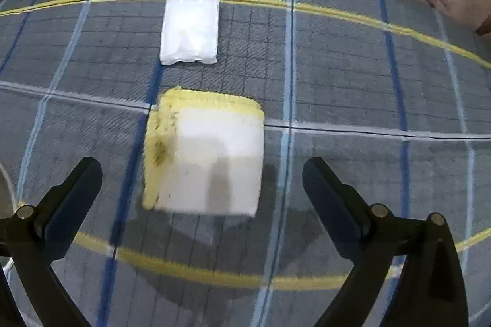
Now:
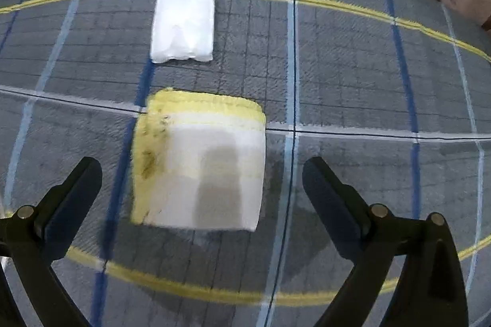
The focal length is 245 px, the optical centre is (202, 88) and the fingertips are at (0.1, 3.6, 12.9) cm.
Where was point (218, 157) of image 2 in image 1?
[222, 150]
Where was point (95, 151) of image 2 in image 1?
[108, 144]
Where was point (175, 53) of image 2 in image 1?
[182, 55]
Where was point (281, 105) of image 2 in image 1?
[278, 104]
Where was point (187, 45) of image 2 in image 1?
[193, 49]
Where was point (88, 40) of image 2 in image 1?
[99, 42]
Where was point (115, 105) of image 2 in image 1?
[127, 103]
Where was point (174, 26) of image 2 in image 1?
[182, 31]
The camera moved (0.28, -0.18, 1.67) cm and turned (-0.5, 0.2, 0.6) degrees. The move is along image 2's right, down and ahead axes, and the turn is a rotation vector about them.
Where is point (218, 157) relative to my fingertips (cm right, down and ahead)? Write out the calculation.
In image 1: (222, 150)
Lens distortion: too large to triangulate
Depth by eye ≈ 12.0 cm
Right of the camera = (x − centre x) × depth ÷ focal length = (218 − 202) × 12.0 ÷ 245 = 0.8 cm
Down from the camera = (y − centre y) × depth ÷ focal length = (157 − 88) × 12.0 ÷ 245 = 3.4 cm
Offset = (right, down, depth) − fingertips = (0.8, 3.4, 12.0) − (0.1, 3.6, 12.9) = (0.7, -0.2, -0.9) cm
Between the fingers? yes
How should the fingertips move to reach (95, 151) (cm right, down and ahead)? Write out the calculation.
In image 1: (108, 144)
Lens distortion: too large to triangulate
Depth by eye ≈ 15.2 cm
Right of the camera ≈ -7.3 cm
Down from the camera ≈ 4.3 cm
Offset = (right, down, depth) − fingertips = (-7.3, 4.3, 15.2) − (0.1, 3.6, 12.9) = (-7.4, 0.7, 2.3) cm
Between the fingers? no
